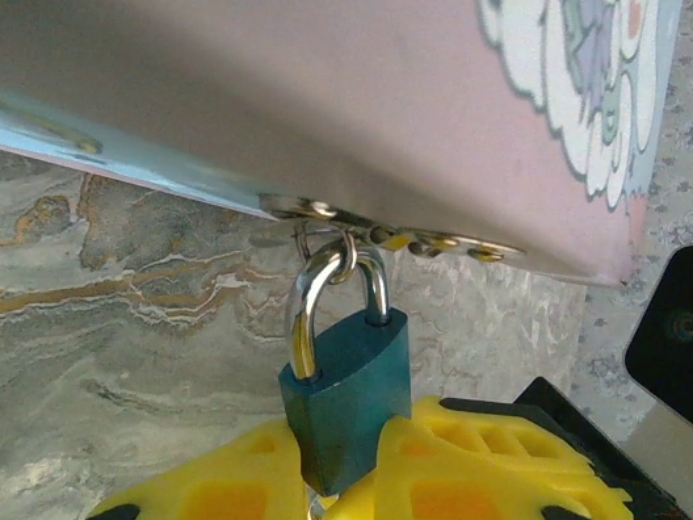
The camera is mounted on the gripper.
Relative to the camera, the spot at pixel (415,330) sits at a depth of 21.7 cm.
The actual distance between the spot at pixel (568,328) and the spot at pixel (566,410) is close to 40.9 cm.
The depth of the spot at pixel (121,180) is 9.5 cm.
